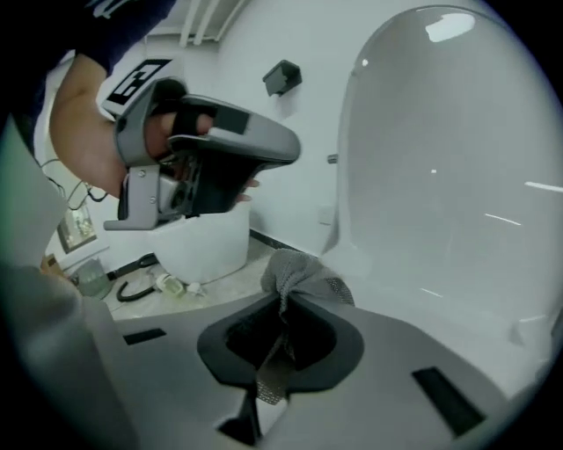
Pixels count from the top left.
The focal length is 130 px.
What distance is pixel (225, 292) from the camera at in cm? 69.2 cm
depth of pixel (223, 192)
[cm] 13.1 cm
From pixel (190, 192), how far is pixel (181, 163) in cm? 3.1 cm
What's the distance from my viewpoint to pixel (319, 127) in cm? 51.2 cm
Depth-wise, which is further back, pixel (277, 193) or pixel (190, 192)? Pixel (277, 193)
